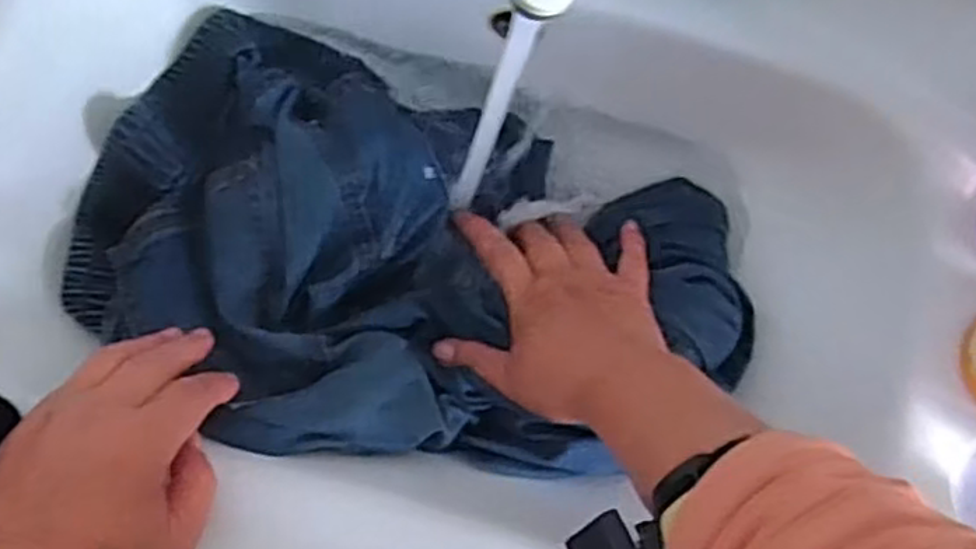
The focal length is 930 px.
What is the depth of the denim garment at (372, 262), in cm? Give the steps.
Edges: (77, 201), (749, 366)
True size ≈ 39.2 cm
Size in pixels = √((749 - 77)² + (366 - 201)²) = 692 px
Depth = focal length × true size / size in pixels = 930 × 39.2 / 692 = 52.7 cm
